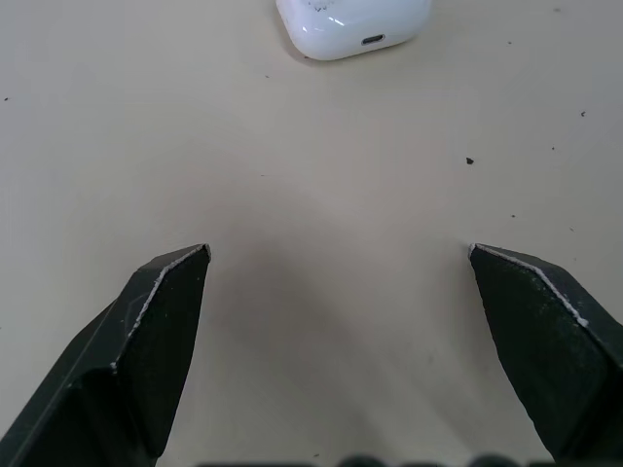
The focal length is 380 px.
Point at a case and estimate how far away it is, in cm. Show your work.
Position in the image: (352, 23)
Edge pixels: (286, 30), (420, 30)
Apparent size = 420 − 286 = 134 px
Actual size ≈ 4.5 cm
Depth = focal length × actual size / apparent size = 380 × 4.5 / 134 = 12.8 cm
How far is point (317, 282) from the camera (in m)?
0.103
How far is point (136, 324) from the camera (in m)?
0.062
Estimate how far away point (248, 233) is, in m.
0.108
